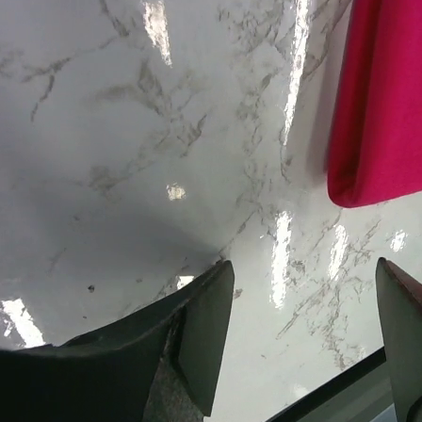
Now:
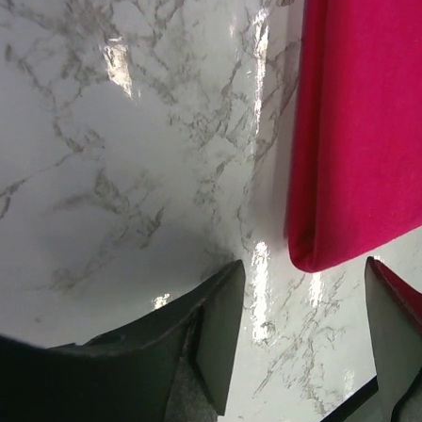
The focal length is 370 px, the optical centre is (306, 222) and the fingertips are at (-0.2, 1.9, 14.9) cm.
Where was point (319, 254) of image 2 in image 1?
[358, 189]
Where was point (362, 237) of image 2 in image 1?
[405, 178]
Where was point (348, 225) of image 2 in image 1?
[393, 162]
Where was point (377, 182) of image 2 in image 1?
out of view
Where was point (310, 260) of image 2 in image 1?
[349, 196]
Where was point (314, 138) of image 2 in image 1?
[366, 58]
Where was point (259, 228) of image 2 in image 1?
[299, 156]
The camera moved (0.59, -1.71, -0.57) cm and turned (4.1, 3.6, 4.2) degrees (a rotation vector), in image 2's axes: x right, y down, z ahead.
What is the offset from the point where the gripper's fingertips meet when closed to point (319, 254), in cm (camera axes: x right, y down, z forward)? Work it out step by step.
In image 1: (358, 189)
Lens distortion: small
With the camera's turn undone = (358, 189) rotated by (-4.1, -3.6, -4.2) degrees = (333, 213)
Disparity in y = 213 - 254 = -41 px
Pixels from centre = 213 - 222 = -9 px
Depth = (focal length · move down - pixels from centre · move ahead) / disparity = (370 · (-1.71) - (-9) · (-0.57)) / (-41) = (-632.7 - 5.13) / (-41) = -637.83 / (-41) = 15.6 cm
Right of the camera = (x - centre x) · depth / focal length = (319 - 306) · 15.6 / 370 = 0.5 cm
Down from the camera = (y - centre y) · depth / focal length = (254 - 222) · 15.6 / 370 = 1.3 cm
Offset = (right, down, depth) - fingertips = (0.5, 1.3, 15.6) - (-0.2, 1.9, 14.9) = (0.7, -0.6, 0.7) cm
Between the fingers? maybe
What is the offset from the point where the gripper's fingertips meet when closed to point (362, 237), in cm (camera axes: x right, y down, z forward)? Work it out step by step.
In image 1: (405, 178)
Lens distortion: small
With the camera's turn undone = (405, 178) rotated by (-4.1, -3.6, -4.2) degrees = (377, 199)
Disparity in y = 199 - 237 = -38 px
Pixels from centre = 199 - 222 = -23 px
Depth = (focal length · move down - pixels from centre · move ahead) / disparity = (370 · (-1.71) - (-23) · (-0.57)) / (-38) = (-632.7 - 13.11) / (-38) = -645.81 / (-38) = 17.0 cm
Right of the camera = (x - centre x) · depth / focal length = (362 - 306) · 17.0 / 370 = 2.6 cm
Down from the camera = (y - centre y) · depth / focal length = (237 - 222) · 17.0 / 370 = 0.7 cm
Offset = (right, down, depth) - fingertips = (2.6, 0.7, 17.0) - (-0.2, 1.9, 14.9) = (2.8, -1.2, 2.1) cm
Between the fingers? no
